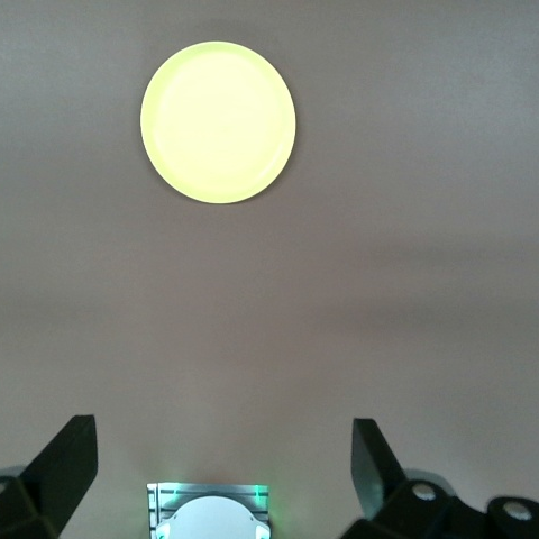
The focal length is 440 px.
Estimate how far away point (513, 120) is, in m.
0.539
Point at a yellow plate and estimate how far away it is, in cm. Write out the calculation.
Pixel: (218, 109)
Edge pixels: (217, 42), (217, 202)
Size in pixels = 202 - 42 = 160 px
Real size ~ 18.7 cm
Distance = focal length * real size / size in pixels = 440 * 18.7 / 160 = 51.4 cm
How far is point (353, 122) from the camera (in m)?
0.537
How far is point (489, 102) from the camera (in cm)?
53.2
